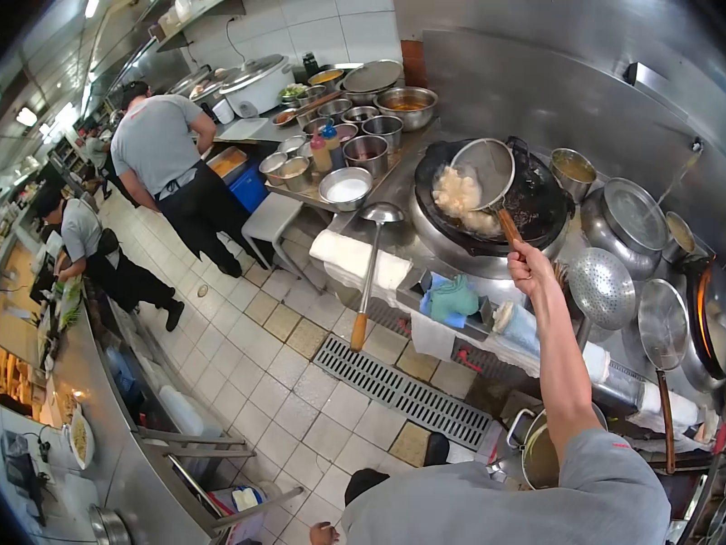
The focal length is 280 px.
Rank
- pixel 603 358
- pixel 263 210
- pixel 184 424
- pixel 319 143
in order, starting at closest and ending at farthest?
pixel 603 358 → pixel 319 143 → pixel 184 424 → pixel 263 210

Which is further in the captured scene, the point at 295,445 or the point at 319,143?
the point at 295,445

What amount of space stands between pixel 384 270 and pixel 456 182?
13.77 inches

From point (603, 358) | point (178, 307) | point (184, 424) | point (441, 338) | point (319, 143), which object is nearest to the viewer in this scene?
point (603, 358)

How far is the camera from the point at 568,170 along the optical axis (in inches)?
31.01

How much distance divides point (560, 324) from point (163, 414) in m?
1.592

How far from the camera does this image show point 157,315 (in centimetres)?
201.3

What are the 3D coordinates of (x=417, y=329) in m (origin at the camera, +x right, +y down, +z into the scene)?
(0.156, 0.163, 0.786)

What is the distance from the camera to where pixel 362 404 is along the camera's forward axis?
4.504 ft

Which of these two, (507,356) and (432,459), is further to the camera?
(432,459)

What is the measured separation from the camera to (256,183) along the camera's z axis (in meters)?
1.674

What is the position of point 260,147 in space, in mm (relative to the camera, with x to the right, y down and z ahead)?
(-656, -796, 1570)

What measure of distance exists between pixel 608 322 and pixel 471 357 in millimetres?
467

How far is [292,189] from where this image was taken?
1023 mm

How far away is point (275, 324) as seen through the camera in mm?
1736

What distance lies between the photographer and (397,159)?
104.1 centimetres

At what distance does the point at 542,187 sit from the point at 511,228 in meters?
0.380

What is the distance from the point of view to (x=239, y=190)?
163.7 cm

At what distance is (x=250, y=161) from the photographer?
1.677m

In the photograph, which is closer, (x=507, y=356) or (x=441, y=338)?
(x=507, y=356)

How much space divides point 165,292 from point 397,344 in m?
2.018

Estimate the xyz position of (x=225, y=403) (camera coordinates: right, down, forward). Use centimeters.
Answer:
(-89.4, 82.3, 150.4)

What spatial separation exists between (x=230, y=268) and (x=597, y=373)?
2.179 metres
